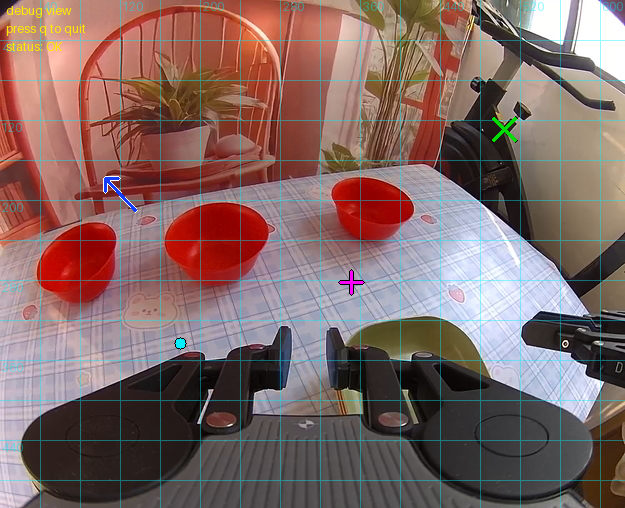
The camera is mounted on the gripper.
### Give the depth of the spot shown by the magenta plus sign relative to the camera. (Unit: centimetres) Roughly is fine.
33

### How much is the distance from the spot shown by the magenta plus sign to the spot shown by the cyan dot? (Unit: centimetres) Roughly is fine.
19

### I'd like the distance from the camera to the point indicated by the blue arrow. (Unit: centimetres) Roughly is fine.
46

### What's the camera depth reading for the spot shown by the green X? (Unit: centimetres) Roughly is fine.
62

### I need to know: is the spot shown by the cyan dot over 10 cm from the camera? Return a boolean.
True

